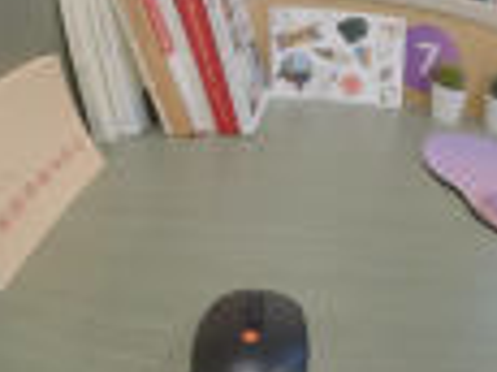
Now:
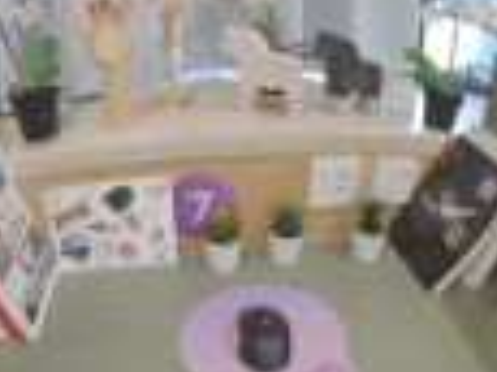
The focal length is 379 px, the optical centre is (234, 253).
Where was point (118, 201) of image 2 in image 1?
[352, 31]
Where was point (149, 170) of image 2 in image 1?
[385, 9]
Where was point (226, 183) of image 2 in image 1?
[453, 42]
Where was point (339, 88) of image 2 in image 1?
out of view
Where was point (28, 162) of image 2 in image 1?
out of view
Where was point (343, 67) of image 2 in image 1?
out of view
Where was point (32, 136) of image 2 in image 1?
out of view
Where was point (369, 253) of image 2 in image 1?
out of view
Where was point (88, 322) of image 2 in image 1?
[315, 129]
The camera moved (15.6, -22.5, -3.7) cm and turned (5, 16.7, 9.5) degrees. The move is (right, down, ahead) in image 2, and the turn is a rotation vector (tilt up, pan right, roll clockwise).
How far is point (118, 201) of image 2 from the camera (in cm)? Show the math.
Match in image 1: (352, 31)
Lens distortion: too large to triangulate
Estimated depth ≈ 57.3 cm
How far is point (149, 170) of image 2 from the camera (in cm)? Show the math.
Match in image 1: (385, 9)
Lens distortion: too large to triangulate
Estimated depth ≈ 56.2 cm
